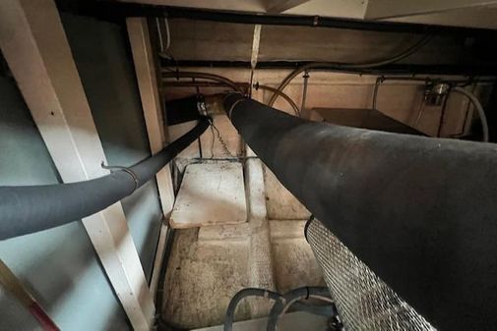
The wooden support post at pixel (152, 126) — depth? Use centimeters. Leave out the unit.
88.7
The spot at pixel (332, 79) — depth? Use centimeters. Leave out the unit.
117.4
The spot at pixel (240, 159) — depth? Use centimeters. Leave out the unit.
128.9
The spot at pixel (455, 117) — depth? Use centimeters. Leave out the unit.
132.2
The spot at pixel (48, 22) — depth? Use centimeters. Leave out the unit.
42.7
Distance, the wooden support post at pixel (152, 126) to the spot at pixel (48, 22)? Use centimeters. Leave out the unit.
47.0
